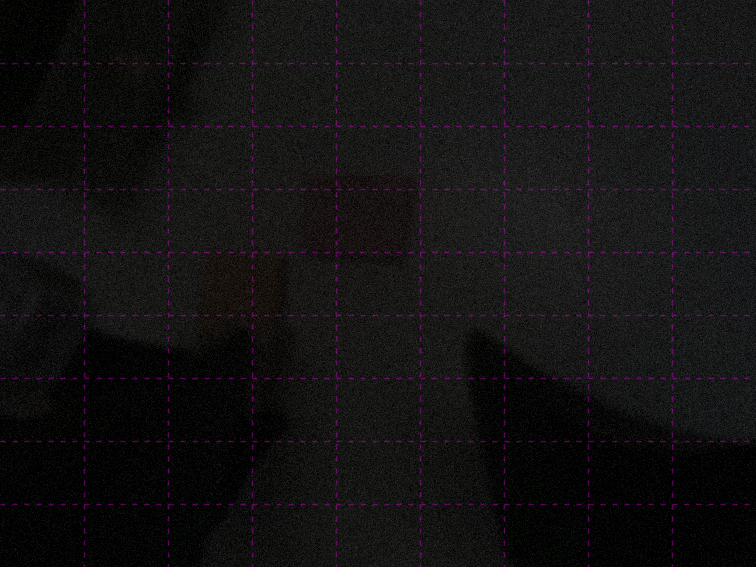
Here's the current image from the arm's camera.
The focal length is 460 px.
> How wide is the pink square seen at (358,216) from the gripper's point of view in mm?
52 mm
